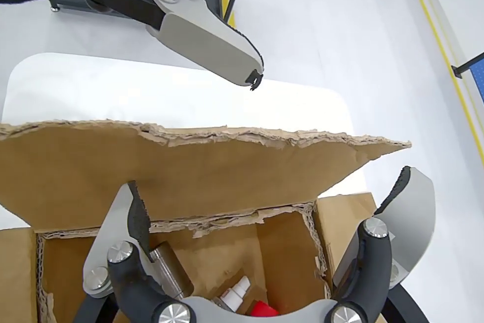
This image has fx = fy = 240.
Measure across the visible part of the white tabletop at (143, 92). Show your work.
Actual span ≈ 55.4 cm
Edges: (7, 88), (341, 98)
Span in pixels = √((341 − 7)² + (98 − 88)²) = 334 px
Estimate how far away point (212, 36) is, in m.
0.102
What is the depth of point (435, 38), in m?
2.355
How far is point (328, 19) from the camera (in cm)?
173.9
